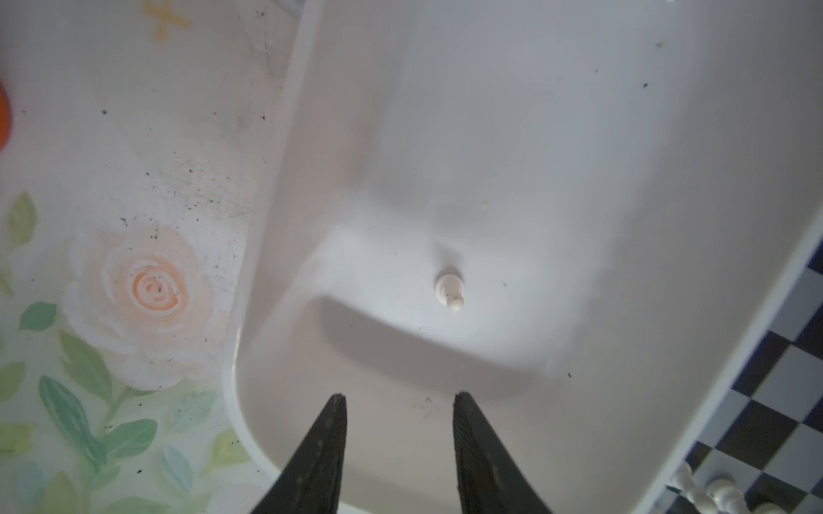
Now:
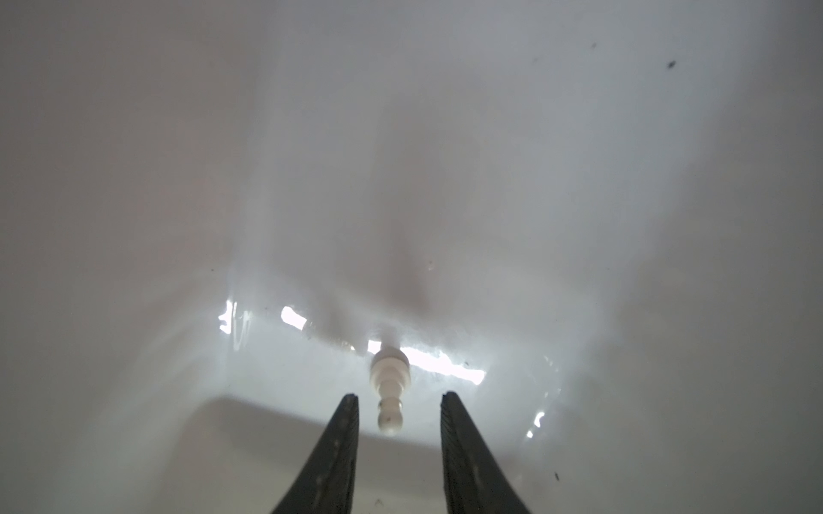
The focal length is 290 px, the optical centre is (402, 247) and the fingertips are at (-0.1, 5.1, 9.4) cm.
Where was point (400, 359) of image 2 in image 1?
[457, 275]
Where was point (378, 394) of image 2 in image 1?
[443, 294]
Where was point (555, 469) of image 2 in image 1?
[568, 370]
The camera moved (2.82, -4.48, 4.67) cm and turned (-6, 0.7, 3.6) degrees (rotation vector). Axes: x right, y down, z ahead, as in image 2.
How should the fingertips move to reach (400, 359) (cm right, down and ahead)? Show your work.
Match in image 1: (457, 275)
Lens distortion: small
Corrected for the turn = (457, 275) rotated by (6, -0.7, -3.6) degrees = (454, 241)
Disparity in y = 241 - 359 = -118 px
Pixels from centre = 241 - 247 = -6 px
Depth = (focal length · move down - pixels from centre · move ahead) / disparity = (290 · (-4.48) - (-6) · 4.67) / (-118) = (-1299.2 - (-28.02)) / (-118) = -1271.18 / (-118) = 10.8 cm
Right of the camera ≈ -0.1 cm
Down from the camera ≈ 3.9 cm
From the fingertips = (right, down, depth) - fingertips = (-0.1, 3.9, 10.8) - (-0.1, 5.1, 9.4) = (0.0, -1.2, 1.4) cm
If I closed now, would that point be between the fingertips? no
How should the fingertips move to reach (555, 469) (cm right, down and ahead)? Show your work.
Match in image 1: (568, 370)
Lens distortion: small
Corrected for the turn = (568, 370) rotated by (6, -0.7, -3.6) degrees = (564, 325)
Disparity in y = 325 - 469 = -144 px
Pixels from centre = 325 - 247 = 78 px
Depth = (focal length · move down - pixels from centre · move ahead) / disparity = (290 · (-4.48) - 78 · 4.67) / (-144) = (-1299.2 - 364.26) / (-144) = -1663.46 / (-144) = 11.6 cm
Right of the camera ≈ 6.2 cm
Down from the camera ≈ 8.4 cm
From the fingertips = (right, down, depth) - fingertips = (6.2, 8.4, 11.6) - (-0.1, 5.1, 9.4) = (6.3, 3.3, 2.2) cm
If I closed now, would that point be between the fingertips? no
